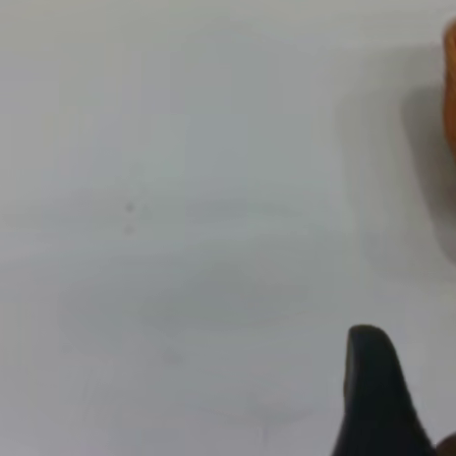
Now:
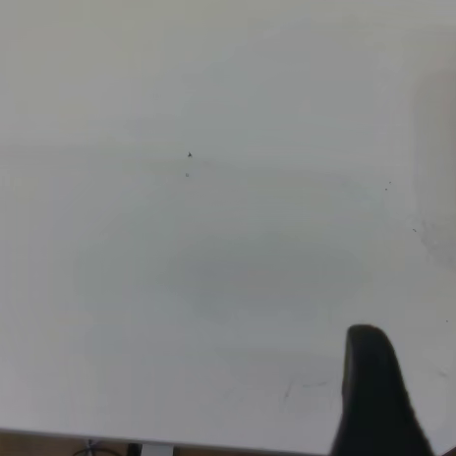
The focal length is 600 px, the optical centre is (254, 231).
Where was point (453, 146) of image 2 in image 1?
[381, 162]
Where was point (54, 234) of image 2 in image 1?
[1, 304]
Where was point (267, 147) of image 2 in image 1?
[206, 186]
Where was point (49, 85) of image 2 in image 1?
out of view
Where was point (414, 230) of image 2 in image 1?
[357, 246]
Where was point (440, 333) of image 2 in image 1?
[397, 342]
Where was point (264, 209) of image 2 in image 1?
[212, 247]
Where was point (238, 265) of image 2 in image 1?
[194, 307]
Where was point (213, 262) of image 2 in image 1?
[169, 307]
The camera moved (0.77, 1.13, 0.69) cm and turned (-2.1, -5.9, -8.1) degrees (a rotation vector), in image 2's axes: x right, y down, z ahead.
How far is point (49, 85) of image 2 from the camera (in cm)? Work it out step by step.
Same point in image 1: out of view, so can't triangulate
Depth ≈ 52.5 cm
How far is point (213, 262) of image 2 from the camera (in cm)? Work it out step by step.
Same point in image 1: (169, 307)
Lens distortion: small
With the camera's turn undone = (169, 307) rotated by (2.1, 5.9, 8.1) degrees = (223, 276)
Disparity in y = 276 - 262 = 14 px
Pixels from centre = 276 - 231 = 45 px
Depth = (focal length × move down - pixels from centre × move ahead) / disparity = (600 × 1.13 - 45 × 0.69) / 14 = (678 - 31.05) / 14 = 646.95 / 14 = 46.2 cm
